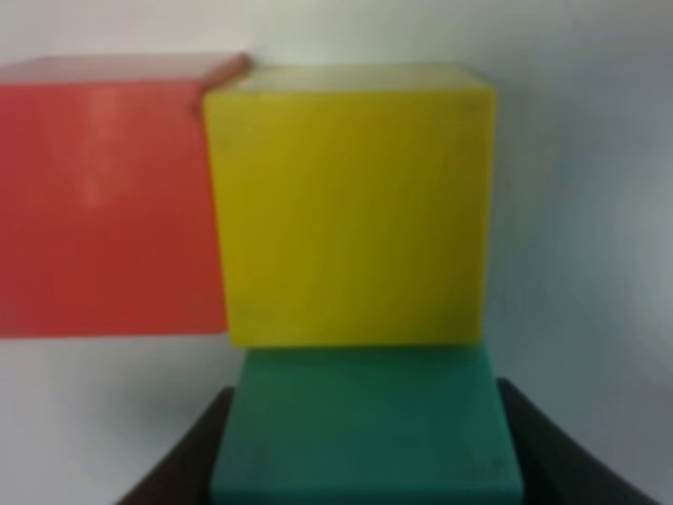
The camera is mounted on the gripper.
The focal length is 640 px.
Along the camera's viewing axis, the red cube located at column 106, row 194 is 0.10 metres out.
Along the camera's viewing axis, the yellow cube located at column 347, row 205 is 0.10 metres out.
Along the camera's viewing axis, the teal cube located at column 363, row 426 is 0.10 metres out.
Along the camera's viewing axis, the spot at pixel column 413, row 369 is 0.11 metres out.
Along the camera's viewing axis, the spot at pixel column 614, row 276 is 0.14 metres out.
